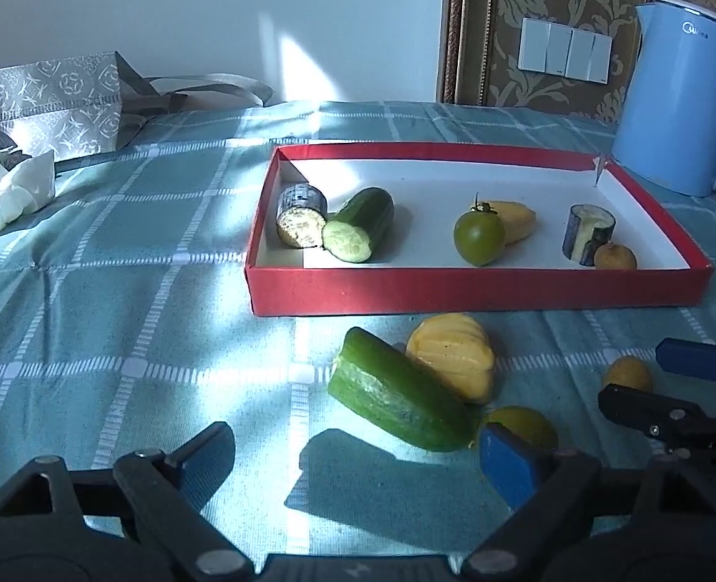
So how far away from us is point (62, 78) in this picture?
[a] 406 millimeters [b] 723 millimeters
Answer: a
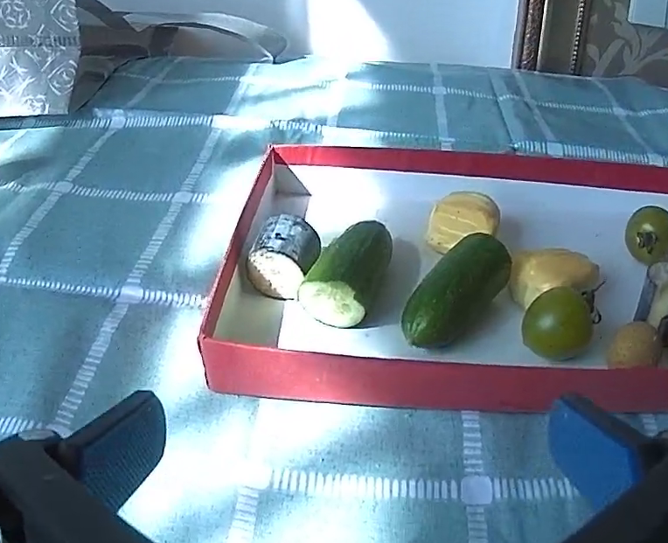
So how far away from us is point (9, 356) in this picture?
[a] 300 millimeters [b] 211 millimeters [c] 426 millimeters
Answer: a
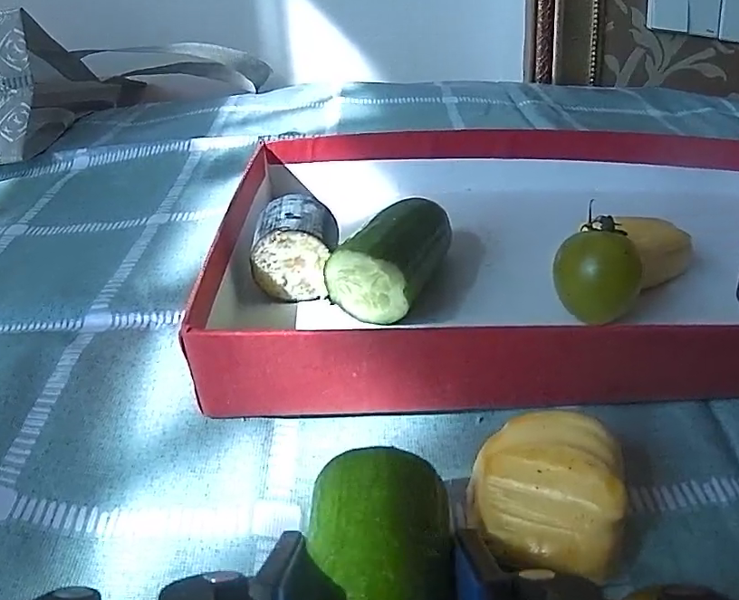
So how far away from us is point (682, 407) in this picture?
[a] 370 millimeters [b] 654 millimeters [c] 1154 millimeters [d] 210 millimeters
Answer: d
